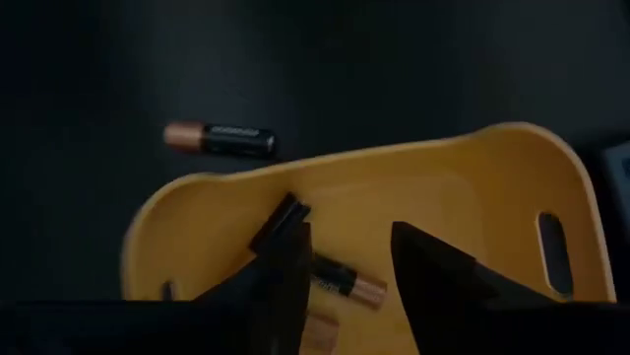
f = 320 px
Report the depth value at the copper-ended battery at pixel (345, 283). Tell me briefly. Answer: The camera is 14.9 cm from the copper-ended battery at pixel (345, 283).
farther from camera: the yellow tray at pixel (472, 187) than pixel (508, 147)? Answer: Yep.
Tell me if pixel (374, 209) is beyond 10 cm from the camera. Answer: Yep.
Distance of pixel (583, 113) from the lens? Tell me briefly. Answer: About 17.2 cm.
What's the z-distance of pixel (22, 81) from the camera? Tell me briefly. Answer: 16.0 cm or so.
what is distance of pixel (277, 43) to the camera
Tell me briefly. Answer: It's 16.6 cm away.
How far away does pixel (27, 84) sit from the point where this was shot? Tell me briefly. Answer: Pixel (27, 84) sits about 16.0 cm away.
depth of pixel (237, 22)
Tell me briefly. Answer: It's 16.6 cm away.
